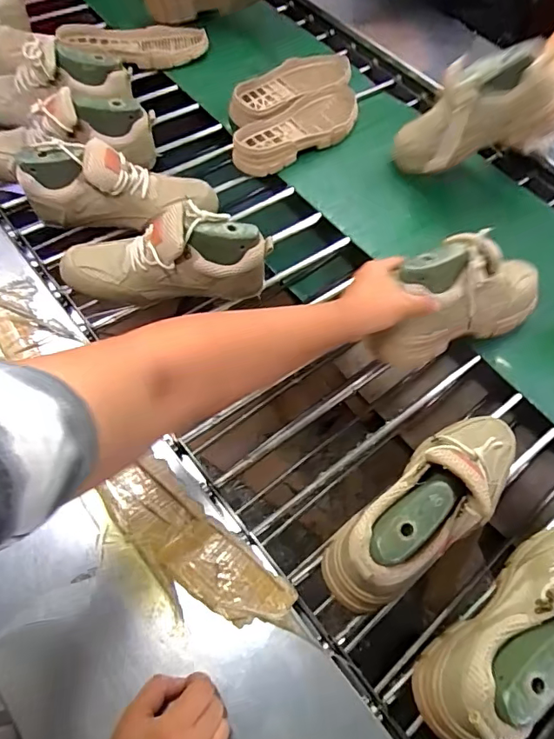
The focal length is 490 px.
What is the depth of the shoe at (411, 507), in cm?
51.4
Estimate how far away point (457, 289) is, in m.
0.594
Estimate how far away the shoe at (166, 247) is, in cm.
65.6
